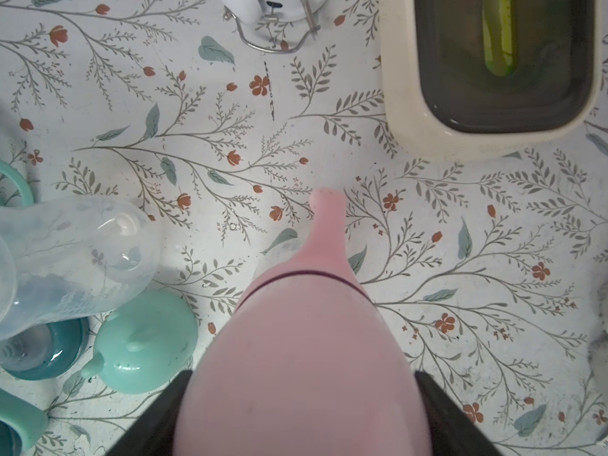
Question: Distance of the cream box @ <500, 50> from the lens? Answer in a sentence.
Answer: The depth is 18.6 cm.

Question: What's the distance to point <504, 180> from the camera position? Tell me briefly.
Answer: Somewhere near 25.4 cm.

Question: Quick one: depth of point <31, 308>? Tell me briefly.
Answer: Looks like 14.0 cm.

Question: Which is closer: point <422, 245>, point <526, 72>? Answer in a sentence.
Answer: The nearer one is point <526, 72>.

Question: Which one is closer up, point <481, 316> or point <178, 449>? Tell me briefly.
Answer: Closer: point <178, 449>

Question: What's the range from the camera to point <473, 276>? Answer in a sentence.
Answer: The camera is 25.7 cm from point <473, 276>.

